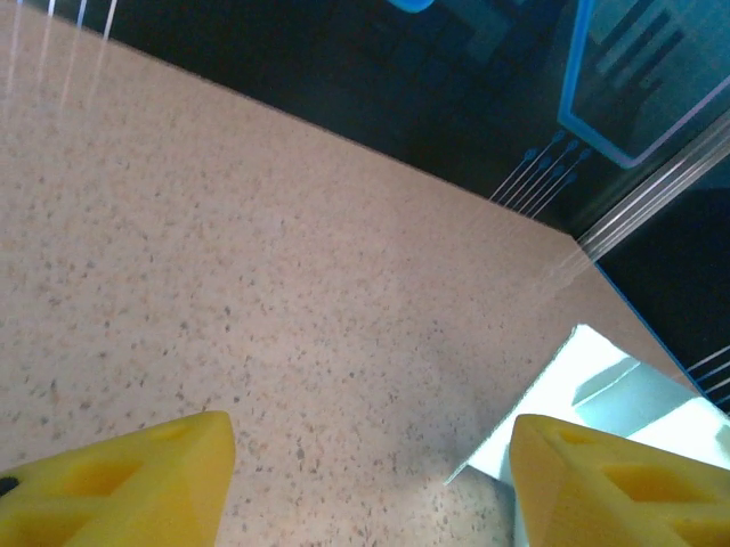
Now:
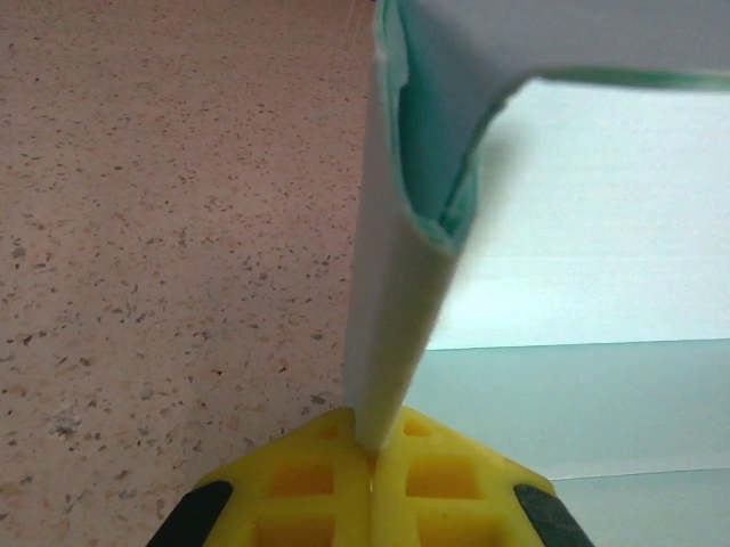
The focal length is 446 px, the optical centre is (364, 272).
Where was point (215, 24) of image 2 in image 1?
[401, 218]
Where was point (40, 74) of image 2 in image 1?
[300, 258]
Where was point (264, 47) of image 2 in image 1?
[433, 252]
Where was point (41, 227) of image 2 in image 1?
[311, 430]
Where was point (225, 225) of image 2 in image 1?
[419, 456]
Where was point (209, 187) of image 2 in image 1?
[407, 410]
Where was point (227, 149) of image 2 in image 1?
[416, 370]
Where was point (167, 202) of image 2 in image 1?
[383, 421]
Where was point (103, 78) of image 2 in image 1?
[337, 269]
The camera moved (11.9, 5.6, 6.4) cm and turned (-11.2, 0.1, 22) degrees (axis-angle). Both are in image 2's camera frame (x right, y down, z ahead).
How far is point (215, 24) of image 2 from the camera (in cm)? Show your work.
In image 1: (401, 218)
Lens distortion: small
Without the rotation = (401, 218) rotated by (11.2, -0.1, -22) degrees = (361, 118)
Disparity in x = 361 − 215 = 146 px
Pixels from centre = 361 − 364 = -3 px
Depth = (focal length × move right − pixels from centre × move ahead) / disparity = (446 × 11.9 − (-3) × 6.4) / 146 = (5307.4 − (-19.2)) / 146 = 5326.6 / 146 = 36.5 cm
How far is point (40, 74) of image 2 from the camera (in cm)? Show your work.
In image 1: (300, 258)
Lens distortion: small
Without the rotation = (300, 258) rotated by (11.2, -0.1, -22) degrees = (281, 197)
Disparity in x = 281 − 40 = 241 px
Pixels from centre = 281 − 364 = -83 px
Depth = (focal length × move right − pixels from centre × move ahead) / disparity = (446 × 11.9 − (-83) × 6.4) / 241 = (5307.4 − (-531.2)) / 241 = 5838.6 / 241 = 24.2 cm
